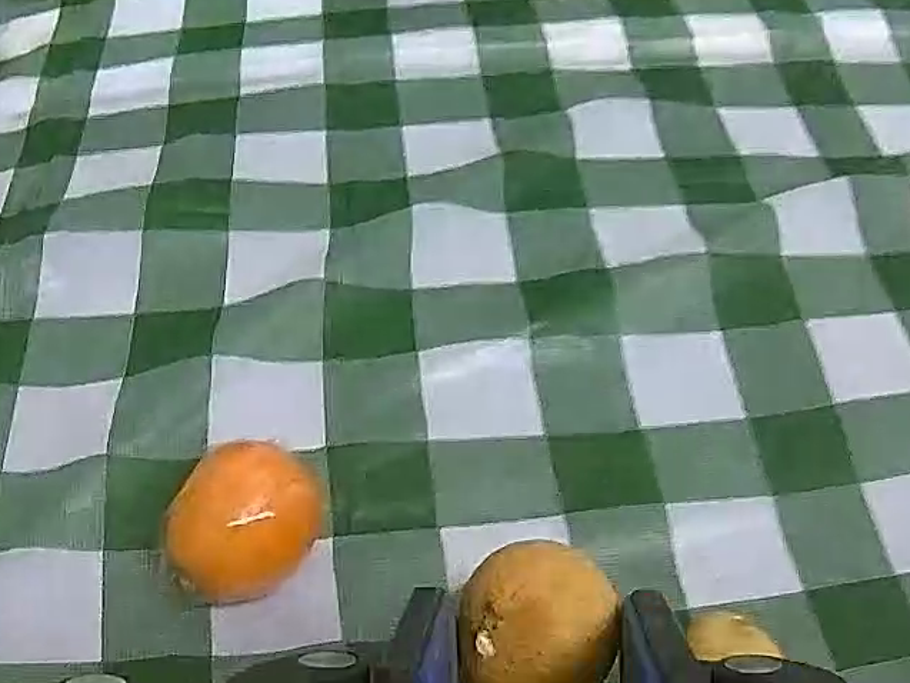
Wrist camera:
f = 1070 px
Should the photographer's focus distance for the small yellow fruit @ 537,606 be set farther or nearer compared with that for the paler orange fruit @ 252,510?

nearer

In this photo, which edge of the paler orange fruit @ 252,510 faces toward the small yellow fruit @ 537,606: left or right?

right

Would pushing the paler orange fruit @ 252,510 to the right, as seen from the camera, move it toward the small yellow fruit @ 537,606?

yes

